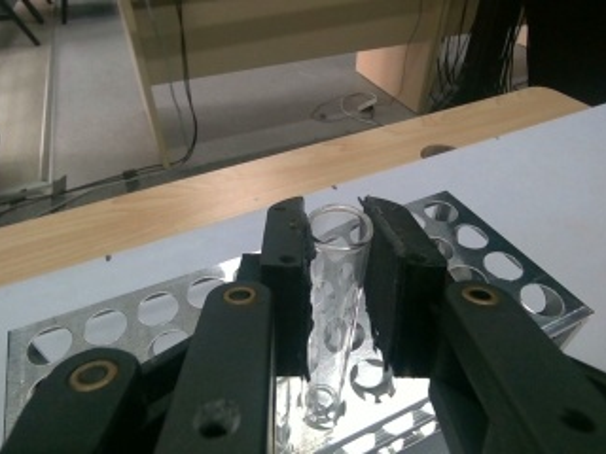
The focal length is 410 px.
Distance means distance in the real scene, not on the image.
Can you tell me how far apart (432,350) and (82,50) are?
316.8 cm

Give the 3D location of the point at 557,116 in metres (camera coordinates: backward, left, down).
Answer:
(-0.515, -0.316, -0.137)

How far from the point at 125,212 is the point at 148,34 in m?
1.113

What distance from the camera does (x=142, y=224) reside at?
370 mm

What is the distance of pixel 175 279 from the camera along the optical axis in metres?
0.200

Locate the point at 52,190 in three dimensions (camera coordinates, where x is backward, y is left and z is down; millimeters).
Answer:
(-1482, 925, -136)

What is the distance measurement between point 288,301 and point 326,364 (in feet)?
0.173

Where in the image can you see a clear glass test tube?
(334, 284)

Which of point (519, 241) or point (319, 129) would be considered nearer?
point (519, 241)

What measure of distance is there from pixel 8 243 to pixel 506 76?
151.8 cm

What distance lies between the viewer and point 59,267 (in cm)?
33.1

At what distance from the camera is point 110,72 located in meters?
2.332

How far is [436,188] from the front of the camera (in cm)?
37.7

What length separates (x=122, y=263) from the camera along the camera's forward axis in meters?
0.307

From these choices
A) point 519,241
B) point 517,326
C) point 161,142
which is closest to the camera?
point 517,326

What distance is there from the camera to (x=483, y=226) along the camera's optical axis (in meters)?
0.229

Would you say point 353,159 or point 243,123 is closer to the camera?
point 353,159

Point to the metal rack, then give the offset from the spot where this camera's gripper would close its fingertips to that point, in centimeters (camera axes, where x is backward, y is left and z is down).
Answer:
[127,316], offset (-7.2, 8.6, 3.9)

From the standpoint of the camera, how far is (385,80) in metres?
2.010
